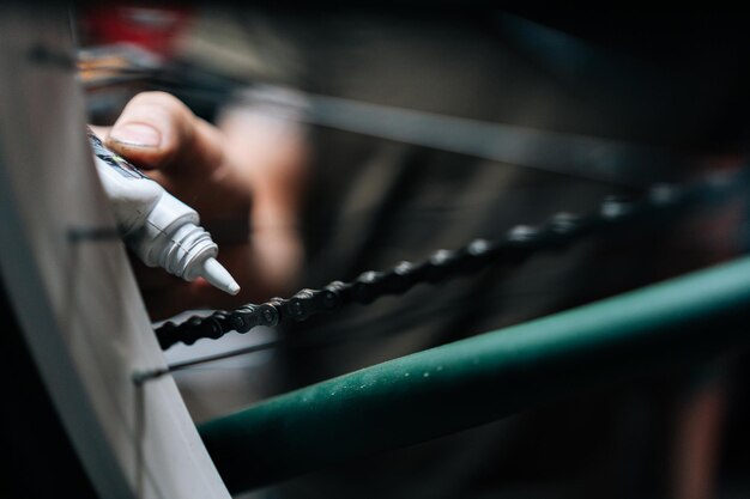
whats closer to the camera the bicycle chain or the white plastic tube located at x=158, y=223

white plastic tube

